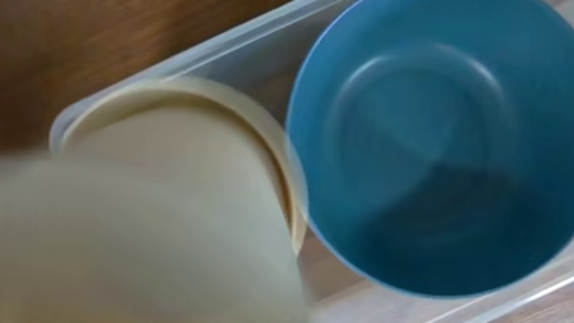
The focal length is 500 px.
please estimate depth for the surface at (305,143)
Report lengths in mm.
291 mm.
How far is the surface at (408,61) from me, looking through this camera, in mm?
317 mm.
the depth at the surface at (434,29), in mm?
297 mm.
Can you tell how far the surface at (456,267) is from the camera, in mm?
280 mm.
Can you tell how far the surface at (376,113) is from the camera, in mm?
320 mm.
